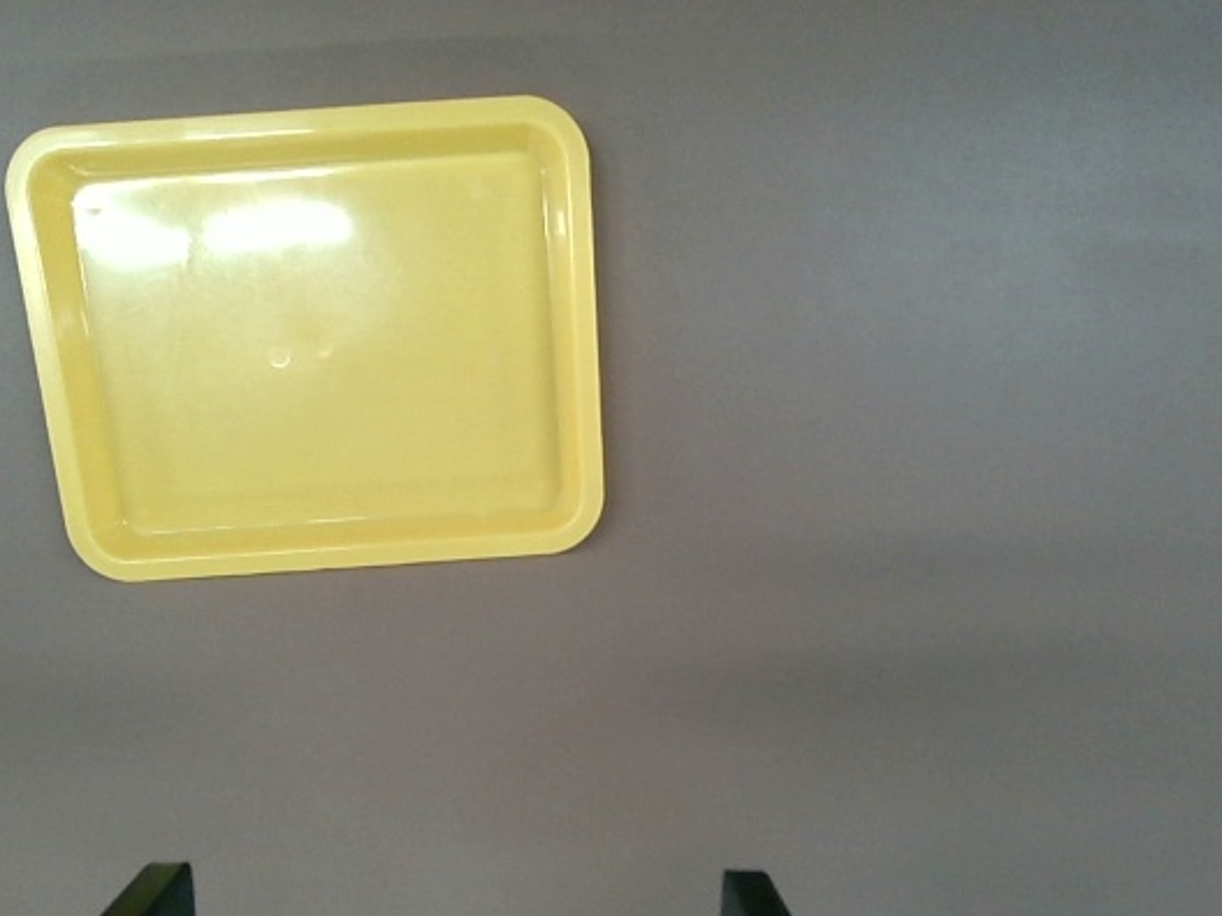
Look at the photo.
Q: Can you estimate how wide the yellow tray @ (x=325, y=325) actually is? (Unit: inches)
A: 13.2
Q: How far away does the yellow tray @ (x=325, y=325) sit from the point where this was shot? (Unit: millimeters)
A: 555
